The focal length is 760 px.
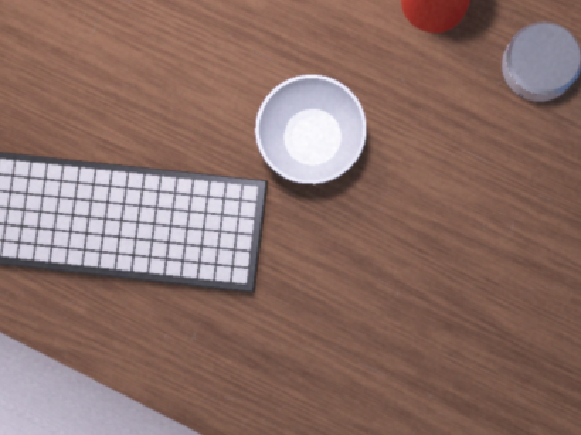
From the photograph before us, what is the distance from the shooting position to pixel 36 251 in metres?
0.881

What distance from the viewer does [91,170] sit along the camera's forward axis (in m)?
0.888

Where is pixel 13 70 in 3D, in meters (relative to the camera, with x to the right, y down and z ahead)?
(-0.329, -0.175, 0.929)

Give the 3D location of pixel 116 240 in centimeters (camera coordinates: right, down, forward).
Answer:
(-19.8, 2.6, 87.6)

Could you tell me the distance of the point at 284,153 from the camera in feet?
2.894

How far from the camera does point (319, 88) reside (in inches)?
34.35

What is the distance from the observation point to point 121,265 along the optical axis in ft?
2.861

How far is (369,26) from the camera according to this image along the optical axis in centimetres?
90.3

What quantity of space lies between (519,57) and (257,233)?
0.356 m

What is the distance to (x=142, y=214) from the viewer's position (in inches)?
34.54

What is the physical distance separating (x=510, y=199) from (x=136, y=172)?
1.418 ft

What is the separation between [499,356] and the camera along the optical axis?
2.767ft

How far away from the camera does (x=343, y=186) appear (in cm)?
88.1

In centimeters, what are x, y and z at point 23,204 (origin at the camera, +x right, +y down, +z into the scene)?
(-30.6, -1.4, 88.9)

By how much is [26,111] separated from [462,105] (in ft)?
1.689
